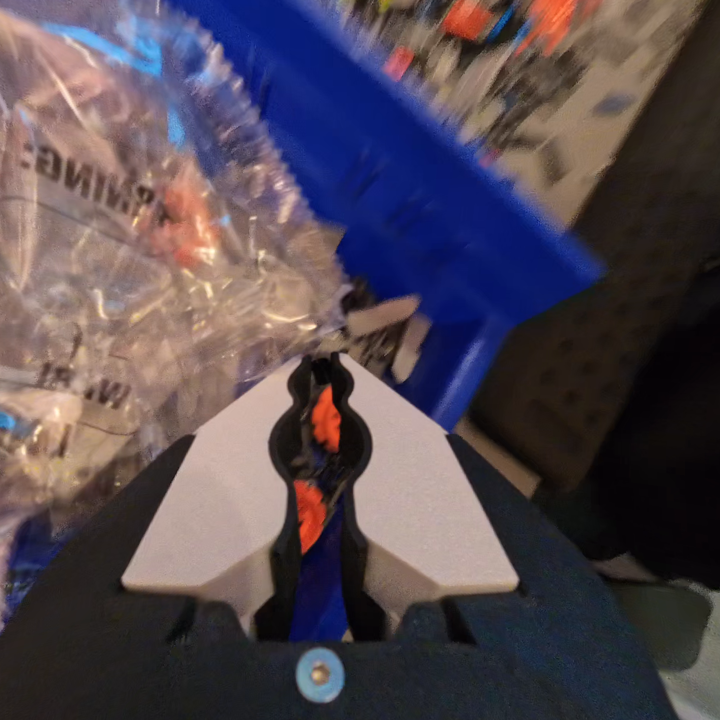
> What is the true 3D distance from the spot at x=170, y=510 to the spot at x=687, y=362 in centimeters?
32 cm
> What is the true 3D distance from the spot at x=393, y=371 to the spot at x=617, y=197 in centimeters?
19 cm
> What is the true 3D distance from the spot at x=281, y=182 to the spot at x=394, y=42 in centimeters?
15 cm
